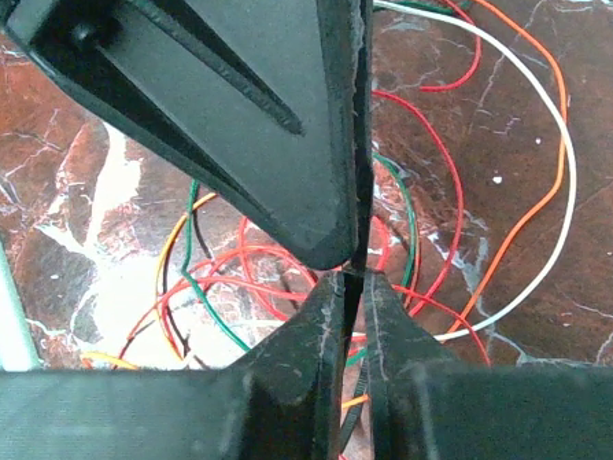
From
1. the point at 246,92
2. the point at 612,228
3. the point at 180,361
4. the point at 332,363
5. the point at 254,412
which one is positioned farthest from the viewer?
the point at 180,361

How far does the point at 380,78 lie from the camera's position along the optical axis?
0.242 m

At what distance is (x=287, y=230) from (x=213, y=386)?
0.091m

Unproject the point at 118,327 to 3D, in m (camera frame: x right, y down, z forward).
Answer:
(-0.078, 0.041, 0.235)

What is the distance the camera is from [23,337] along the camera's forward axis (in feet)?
0.791

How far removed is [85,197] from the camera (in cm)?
25.6

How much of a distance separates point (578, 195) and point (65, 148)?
9.17 inches

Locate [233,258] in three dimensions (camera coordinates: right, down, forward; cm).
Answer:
(-3.0, 1.2, 23.2)

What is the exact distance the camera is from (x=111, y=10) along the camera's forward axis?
10.7 cm

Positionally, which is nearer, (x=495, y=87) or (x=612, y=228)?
(x=612, y=228)

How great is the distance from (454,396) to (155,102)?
0.102 metres

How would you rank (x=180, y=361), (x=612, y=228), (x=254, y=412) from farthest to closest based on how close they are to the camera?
(x=180, y=361)
(x=612, y=228)
(x=254, y=412)

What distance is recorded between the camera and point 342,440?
7.5cm

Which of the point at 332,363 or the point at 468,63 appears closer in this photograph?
the point at 332,363

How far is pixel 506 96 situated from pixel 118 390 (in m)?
0.226

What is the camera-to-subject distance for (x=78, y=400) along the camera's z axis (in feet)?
0.114

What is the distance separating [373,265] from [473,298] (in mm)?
42

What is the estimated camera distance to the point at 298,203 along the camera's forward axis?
12.0 centimetres

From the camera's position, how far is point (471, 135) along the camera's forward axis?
22.5cm

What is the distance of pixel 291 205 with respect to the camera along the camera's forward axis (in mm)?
121

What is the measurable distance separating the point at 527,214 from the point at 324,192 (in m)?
0.126

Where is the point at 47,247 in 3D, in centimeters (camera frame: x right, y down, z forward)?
(-11.5, 0.8, 25.3)

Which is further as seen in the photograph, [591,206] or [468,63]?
[468,63]
